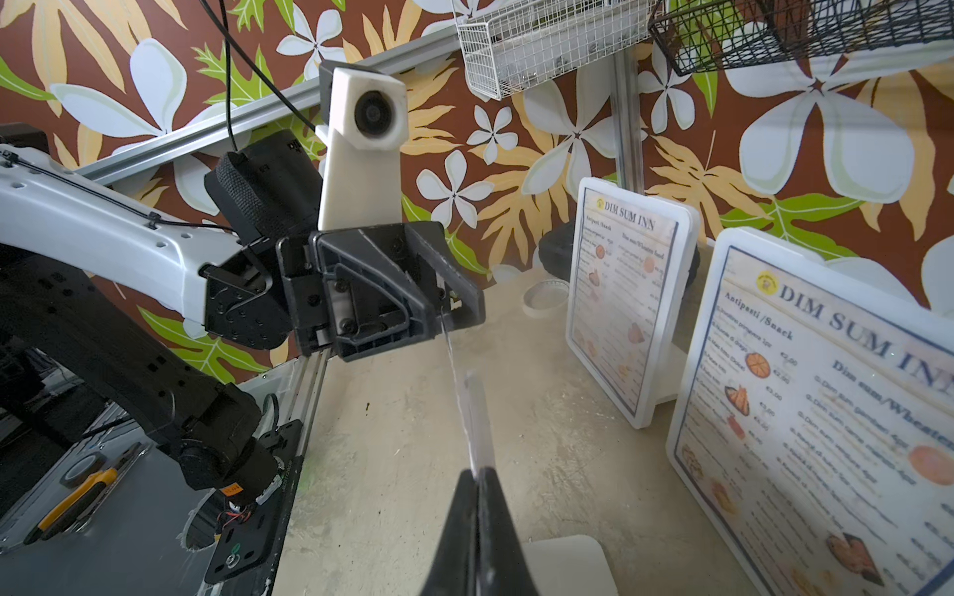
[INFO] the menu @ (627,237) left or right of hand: right
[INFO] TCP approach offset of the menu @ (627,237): 25.6 centimetres
